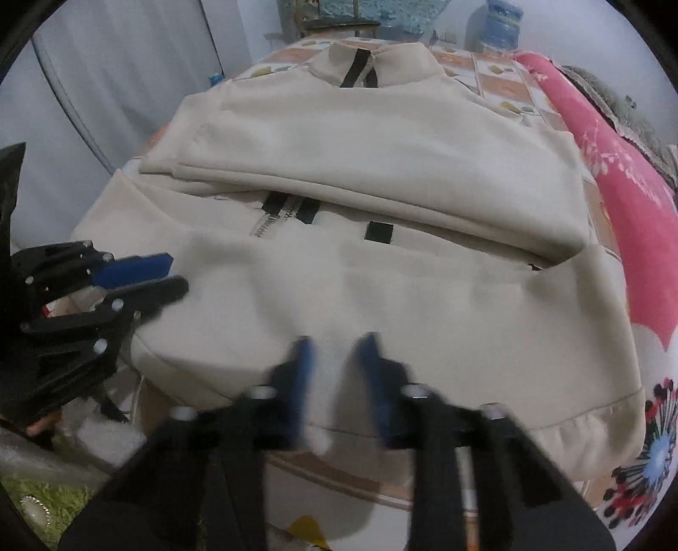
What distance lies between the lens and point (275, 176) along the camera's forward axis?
169 mm

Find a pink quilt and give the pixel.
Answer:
(627, 195)

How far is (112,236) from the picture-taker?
0.588 ft

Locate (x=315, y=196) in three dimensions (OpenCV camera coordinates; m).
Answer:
(-0.013, -0.055, 0.165)

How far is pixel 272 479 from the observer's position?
108 millimetres

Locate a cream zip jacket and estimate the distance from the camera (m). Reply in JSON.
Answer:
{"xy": [382, 276], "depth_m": 0.141}

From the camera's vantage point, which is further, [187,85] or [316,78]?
[187,85]

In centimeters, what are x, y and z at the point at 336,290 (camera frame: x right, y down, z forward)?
(0.1, 0.6, 13.9)

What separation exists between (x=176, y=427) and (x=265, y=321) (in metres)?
0.079

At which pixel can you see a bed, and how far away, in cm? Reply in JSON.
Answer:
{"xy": [500, 85], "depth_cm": 28.4}

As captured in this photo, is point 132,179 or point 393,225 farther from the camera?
point 132,179

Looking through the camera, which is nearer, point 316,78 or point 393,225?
point 393,225

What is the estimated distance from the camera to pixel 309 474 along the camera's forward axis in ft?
0.355

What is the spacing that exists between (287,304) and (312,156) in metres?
0.114

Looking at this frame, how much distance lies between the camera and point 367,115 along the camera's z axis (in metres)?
0.202

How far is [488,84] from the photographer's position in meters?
0.286

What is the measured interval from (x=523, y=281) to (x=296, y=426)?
14.3 centimetres

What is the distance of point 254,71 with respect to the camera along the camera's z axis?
0.339 meters

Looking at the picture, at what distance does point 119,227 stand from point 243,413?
232 mm

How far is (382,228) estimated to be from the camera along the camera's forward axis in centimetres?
15.5
